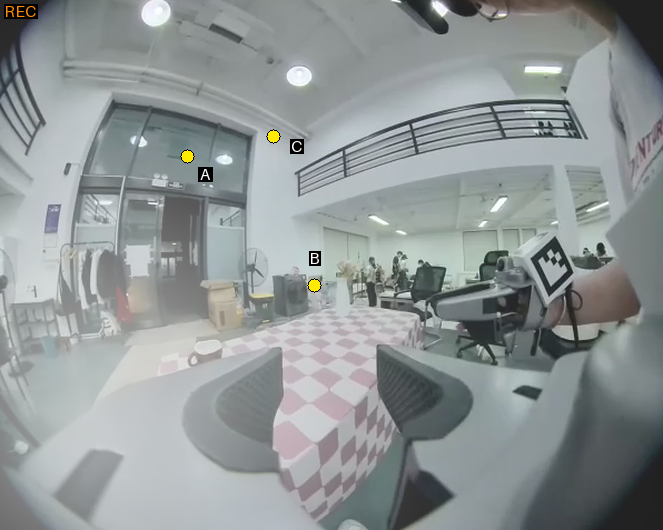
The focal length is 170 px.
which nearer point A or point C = point A
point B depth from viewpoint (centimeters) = 475
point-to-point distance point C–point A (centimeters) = 223
